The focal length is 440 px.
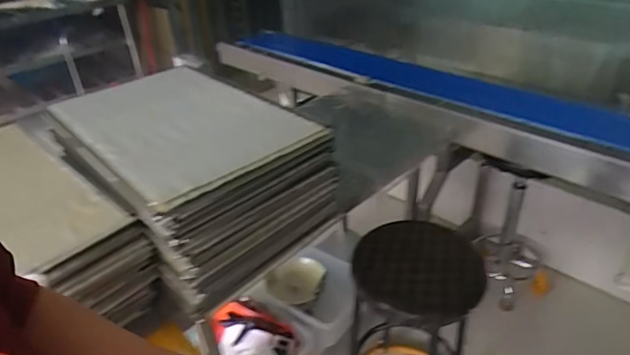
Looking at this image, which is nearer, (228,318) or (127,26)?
(228,318)

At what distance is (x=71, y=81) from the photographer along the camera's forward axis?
2105mm

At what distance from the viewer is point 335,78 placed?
1.405 metres

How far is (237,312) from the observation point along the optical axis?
1277mm

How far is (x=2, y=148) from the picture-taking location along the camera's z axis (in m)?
0.853

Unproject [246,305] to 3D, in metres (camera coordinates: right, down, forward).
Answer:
(-0.199, 0.371, 1.280)

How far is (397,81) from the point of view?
1404mm

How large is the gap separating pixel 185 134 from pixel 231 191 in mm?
186

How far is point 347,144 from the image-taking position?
110.3 cm

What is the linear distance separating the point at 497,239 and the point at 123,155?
4.813 feet

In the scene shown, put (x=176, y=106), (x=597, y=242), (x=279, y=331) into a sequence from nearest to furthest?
(x=176, y=106) → (x=279, y=331) → (x=597, y=242)

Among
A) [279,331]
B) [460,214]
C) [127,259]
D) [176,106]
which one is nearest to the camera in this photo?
[127,259]

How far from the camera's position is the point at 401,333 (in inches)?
56.99

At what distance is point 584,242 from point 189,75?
1.475m

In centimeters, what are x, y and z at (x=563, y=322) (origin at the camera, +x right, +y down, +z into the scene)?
(79.4, 46.3, 141.2)

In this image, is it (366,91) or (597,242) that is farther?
(597,242)

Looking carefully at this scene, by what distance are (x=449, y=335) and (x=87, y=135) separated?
1.079 m

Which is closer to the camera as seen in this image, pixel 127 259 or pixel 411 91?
pixel 127 259

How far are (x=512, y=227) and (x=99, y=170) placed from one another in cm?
144.2

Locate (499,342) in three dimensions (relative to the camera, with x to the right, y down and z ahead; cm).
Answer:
(60.0, 53.8, 144.0)

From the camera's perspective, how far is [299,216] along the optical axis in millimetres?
898

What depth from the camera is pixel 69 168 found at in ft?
2.653

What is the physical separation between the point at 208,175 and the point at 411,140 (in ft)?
2.699
